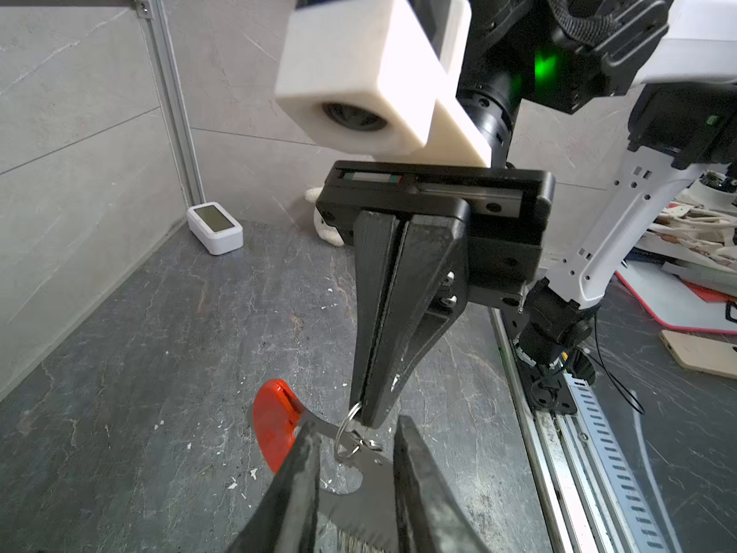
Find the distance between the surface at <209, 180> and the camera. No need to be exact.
Around 77 cm.
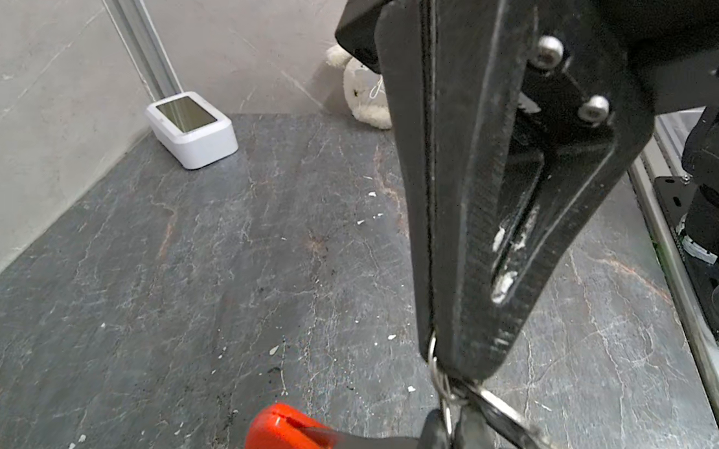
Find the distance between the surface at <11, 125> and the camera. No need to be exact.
Around 61 cm.
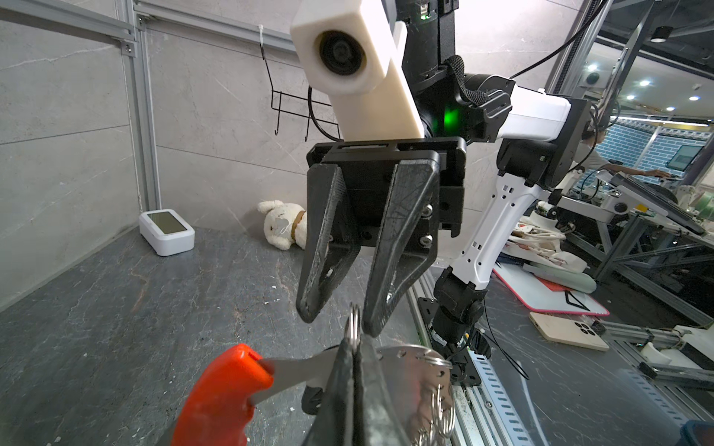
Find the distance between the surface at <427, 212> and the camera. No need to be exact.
Around 14 cm.
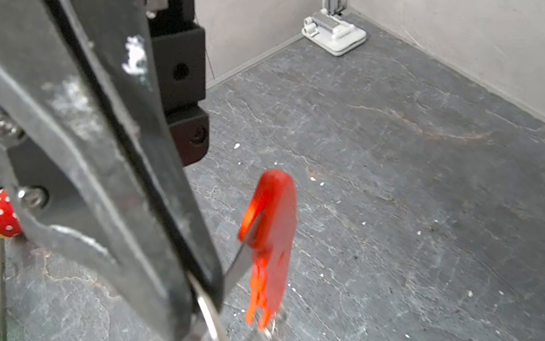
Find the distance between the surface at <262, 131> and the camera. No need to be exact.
Around 58 cm.
